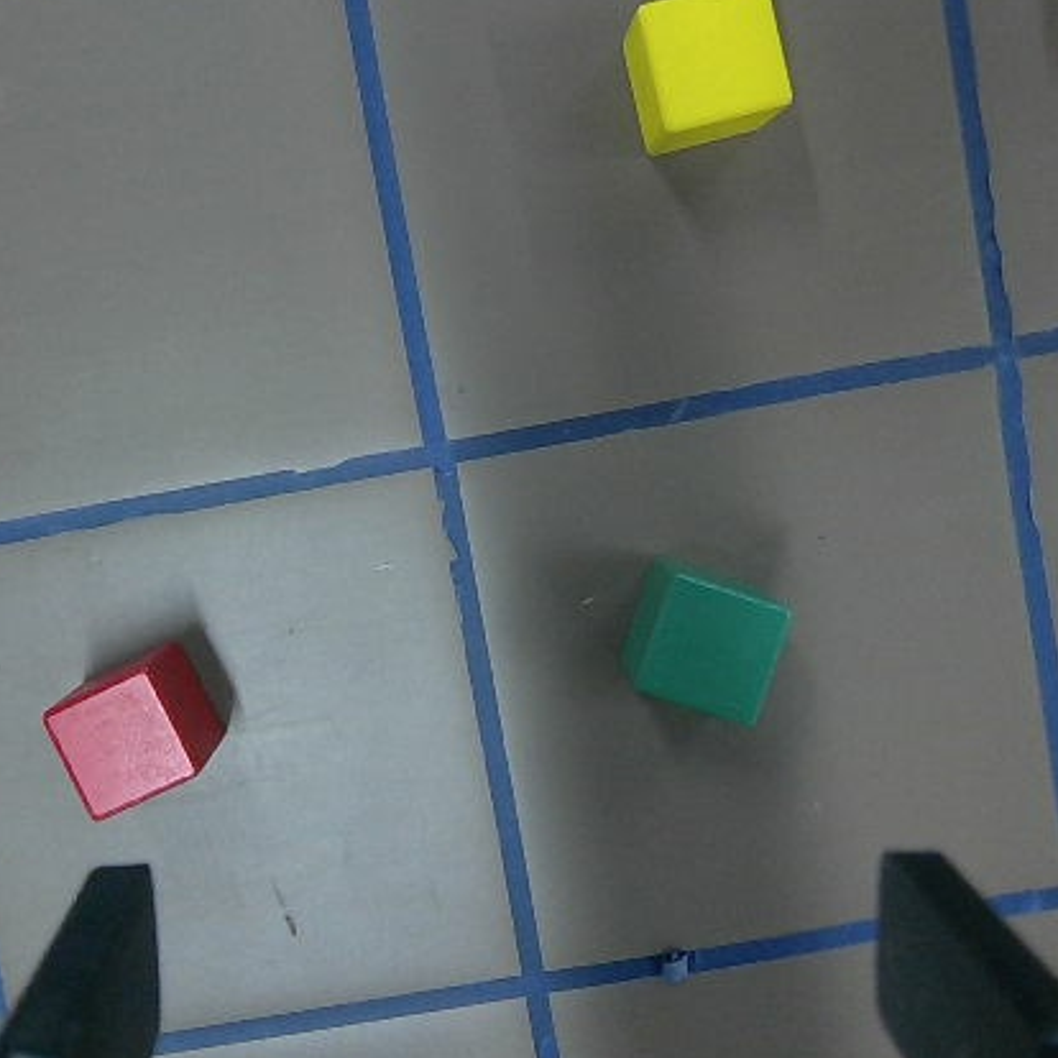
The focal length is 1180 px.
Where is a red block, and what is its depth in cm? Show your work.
Position in the image: (139, 729)
Endpoints: (68, 765), (207, 696)
Size in pixels = √((207 - 68)² + (765 - 696)²) = 155 px
True size ≈ 6.5 cm
Depth = focal length · true size / size in pixels = 1180 · 6.5 / 155 = 49.5 cm
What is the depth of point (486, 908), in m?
0.524
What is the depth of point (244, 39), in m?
0.501
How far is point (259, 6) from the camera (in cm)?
50.0
